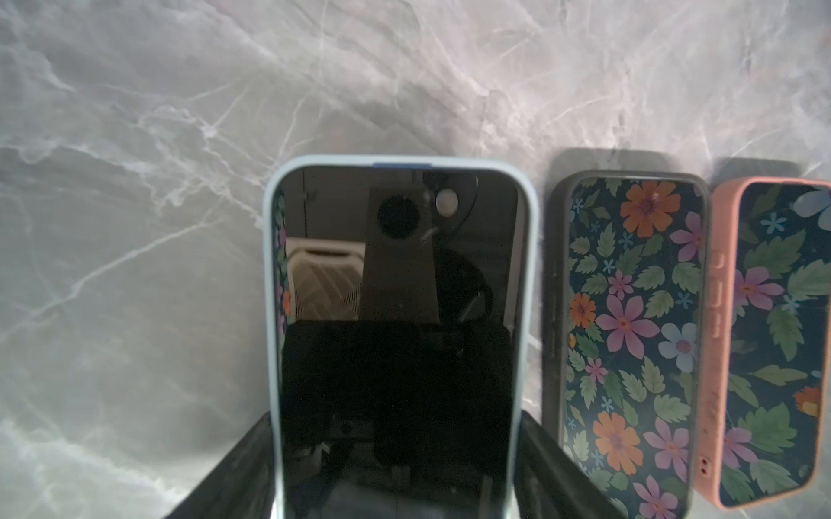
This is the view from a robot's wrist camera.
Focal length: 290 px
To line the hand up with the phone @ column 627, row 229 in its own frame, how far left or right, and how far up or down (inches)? Move 3.7 in to the right and 1.9 in up.
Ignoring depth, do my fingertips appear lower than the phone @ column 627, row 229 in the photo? Yes.
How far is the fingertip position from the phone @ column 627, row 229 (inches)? 4.5 in away.
